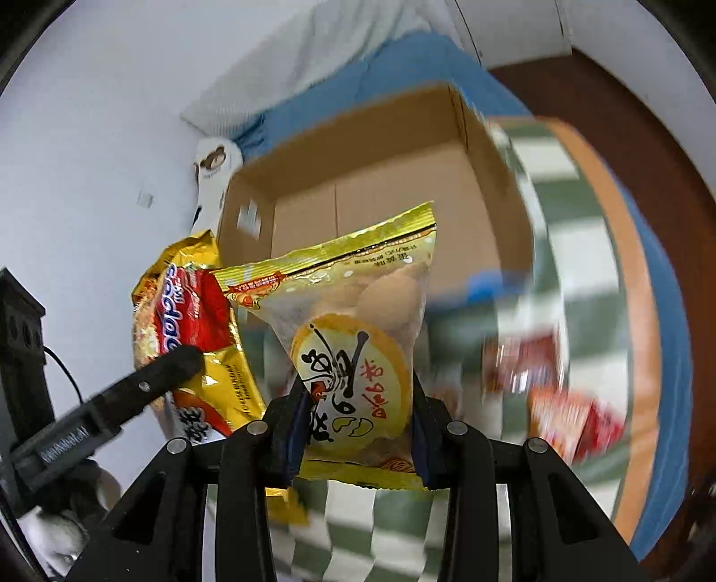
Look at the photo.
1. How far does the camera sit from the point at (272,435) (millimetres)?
73 mm
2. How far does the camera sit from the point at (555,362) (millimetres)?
223 mm
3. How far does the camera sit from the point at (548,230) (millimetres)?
242 mm
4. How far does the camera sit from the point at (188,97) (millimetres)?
1102 mm
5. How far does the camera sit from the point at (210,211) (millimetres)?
1170 mm
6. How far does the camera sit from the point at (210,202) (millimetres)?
1185 mm
